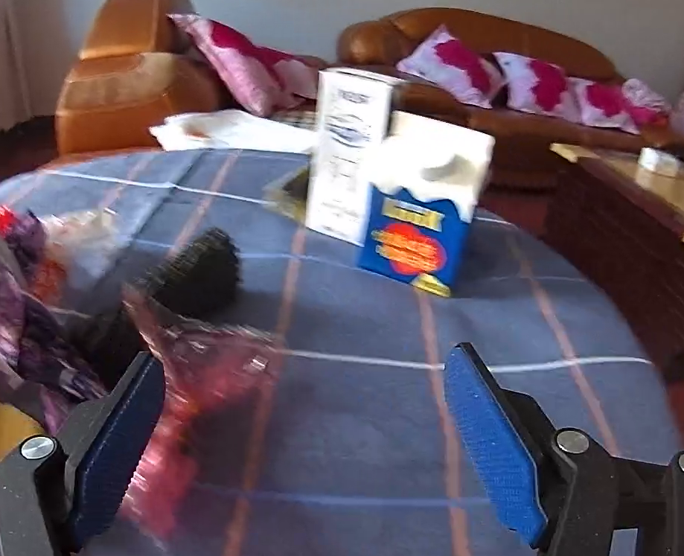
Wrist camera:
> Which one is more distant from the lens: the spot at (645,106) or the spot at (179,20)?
the spot at (645,106)
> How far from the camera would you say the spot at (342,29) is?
roughly 2.40 m
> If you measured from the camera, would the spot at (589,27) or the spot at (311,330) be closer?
the spot at (311,330)
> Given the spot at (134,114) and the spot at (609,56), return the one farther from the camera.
the spot at (609,56)
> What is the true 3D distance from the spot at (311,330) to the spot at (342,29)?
roughly 2.59 m
